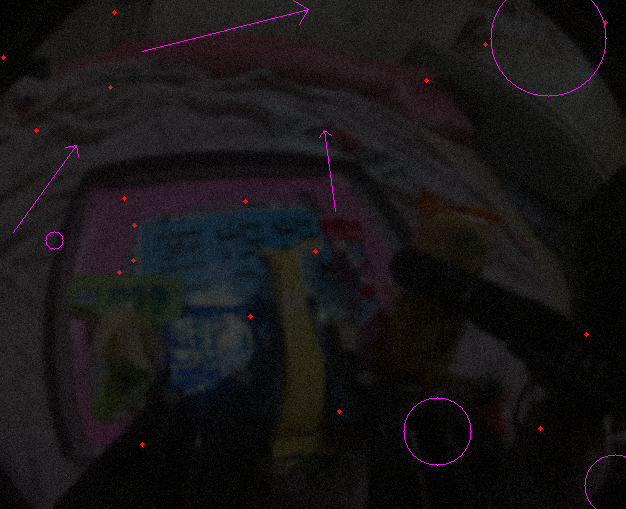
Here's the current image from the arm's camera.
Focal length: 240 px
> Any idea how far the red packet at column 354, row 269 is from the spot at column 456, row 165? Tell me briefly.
Around 0.486 metres, point to point.
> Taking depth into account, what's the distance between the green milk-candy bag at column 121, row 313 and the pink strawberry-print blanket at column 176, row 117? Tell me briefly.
Somewhere around 0.288 metres.
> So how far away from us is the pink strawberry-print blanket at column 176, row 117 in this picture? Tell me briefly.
About 0.240 metres.
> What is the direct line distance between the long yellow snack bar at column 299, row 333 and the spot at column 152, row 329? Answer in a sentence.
It's about 0.069 metres.
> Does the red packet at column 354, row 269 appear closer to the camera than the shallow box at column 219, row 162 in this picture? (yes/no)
yes
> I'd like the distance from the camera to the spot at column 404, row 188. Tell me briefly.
0.291 metres, roughly.
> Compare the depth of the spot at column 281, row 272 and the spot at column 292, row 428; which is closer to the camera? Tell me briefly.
Closer: the spot at column 292, row 428
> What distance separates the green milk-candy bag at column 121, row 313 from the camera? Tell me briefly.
Roughly 0.081 metres from the viewpoint.
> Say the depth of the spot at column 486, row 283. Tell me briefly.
Roughly 0.078 metres.
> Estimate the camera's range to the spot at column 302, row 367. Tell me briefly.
Roughly 0.091 metres.
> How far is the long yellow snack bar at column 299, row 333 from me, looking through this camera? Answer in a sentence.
The long yellow snack bar at column 299, row 333 sits about 0.097 metres away.
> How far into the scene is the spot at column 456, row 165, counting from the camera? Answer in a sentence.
It's about 0.447 metres away.
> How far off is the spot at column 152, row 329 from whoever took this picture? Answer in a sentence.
It's about 0.093 metres away.
